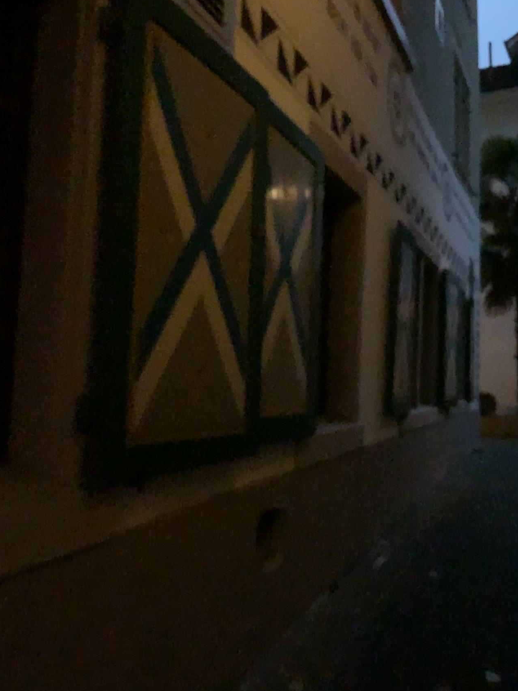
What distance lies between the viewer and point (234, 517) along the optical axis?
9.01 feet

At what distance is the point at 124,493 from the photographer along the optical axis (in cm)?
202

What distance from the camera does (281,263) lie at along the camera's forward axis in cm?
299

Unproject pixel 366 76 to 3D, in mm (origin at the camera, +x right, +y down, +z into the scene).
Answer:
(776, -1938, 4701)

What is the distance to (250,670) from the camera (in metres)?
2.86

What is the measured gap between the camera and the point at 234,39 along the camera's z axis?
8.80 ft

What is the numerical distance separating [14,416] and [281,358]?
1.40 meters

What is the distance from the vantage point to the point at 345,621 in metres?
3.39

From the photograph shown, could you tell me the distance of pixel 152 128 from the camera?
203 centimetres

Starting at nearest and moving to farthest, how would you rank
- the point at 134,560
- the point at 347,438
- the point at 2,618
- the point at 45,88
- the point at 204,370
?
the point at 2,618 → the point at 45,88 → the point at 134,560 → the point at 204,370 → the point at 347,438

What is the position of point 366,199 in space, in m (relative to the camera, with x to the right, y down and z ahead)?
(0.75, -1.02, 4.55)

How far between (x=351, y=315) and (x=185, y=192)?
7.71 ft

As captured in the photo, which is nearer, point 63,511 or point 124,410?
point 63,511

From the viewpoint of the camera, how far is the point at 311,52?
352 centimetres

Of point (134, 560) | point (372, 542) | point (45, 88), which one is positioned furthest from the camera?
point (372, 542)

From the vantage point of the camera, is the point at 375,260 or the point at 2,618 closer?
the point at 2,618

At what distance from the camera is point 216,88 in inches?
92.2

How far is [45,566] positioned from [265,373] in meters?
1.33

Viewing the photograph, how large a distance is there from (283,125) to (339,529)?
7.88 feet

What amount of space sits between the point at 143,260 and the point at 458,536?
383cm

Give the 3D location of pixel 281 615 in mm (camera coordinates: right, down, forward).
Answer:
(105, 1301, 3219)

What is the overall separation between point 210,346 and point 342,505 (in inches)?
84.5

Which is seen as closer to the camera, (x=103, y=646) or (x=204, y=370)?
(x=103, y=646)
